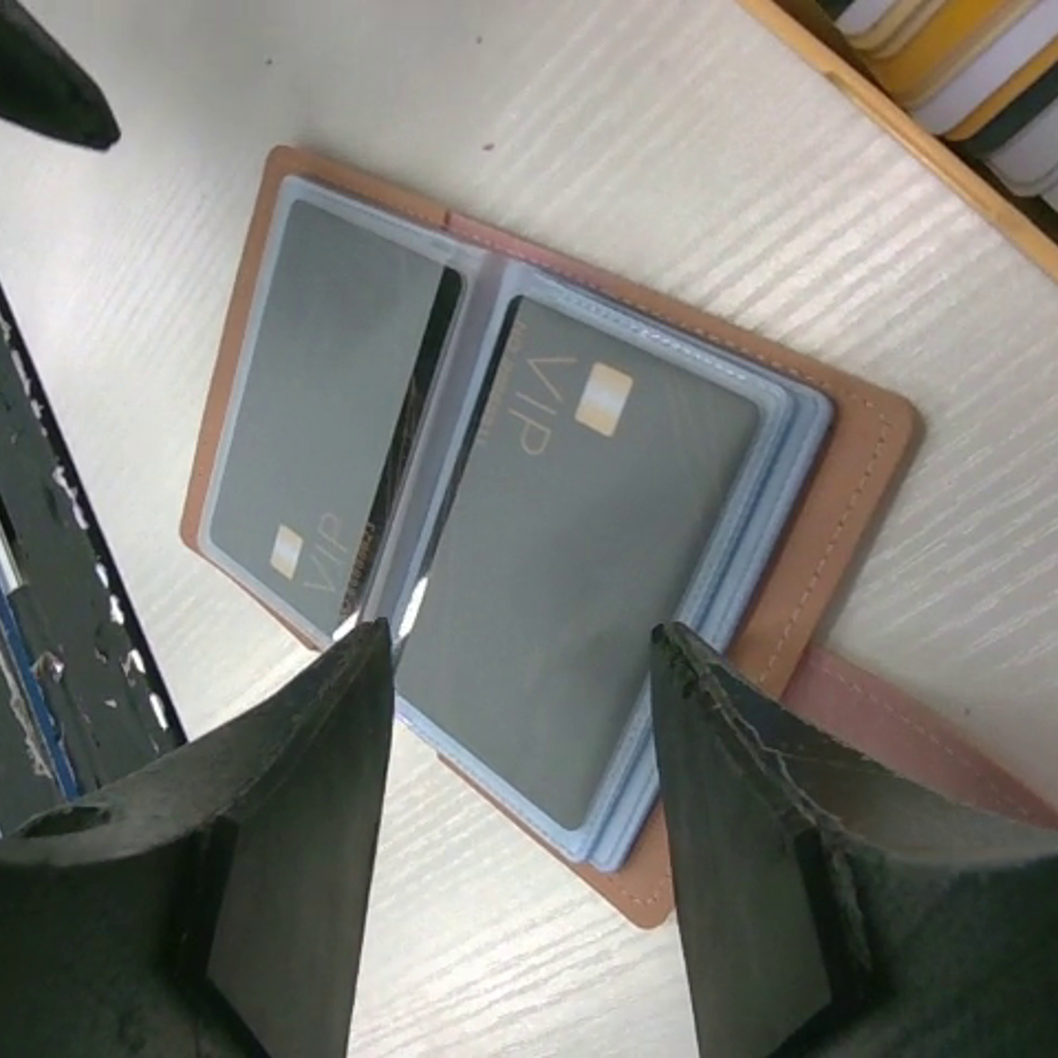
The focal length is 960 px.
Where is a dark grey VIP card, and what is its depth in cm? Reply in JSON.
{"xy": [607, 452], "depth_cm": 16.7}
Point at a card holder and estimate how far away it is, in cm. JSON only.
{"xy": [770, 463], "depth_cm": 15.1}
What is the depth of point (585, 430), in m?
0.170
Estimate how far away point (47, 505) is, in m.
0.303
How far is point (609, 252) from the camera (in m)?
0.176
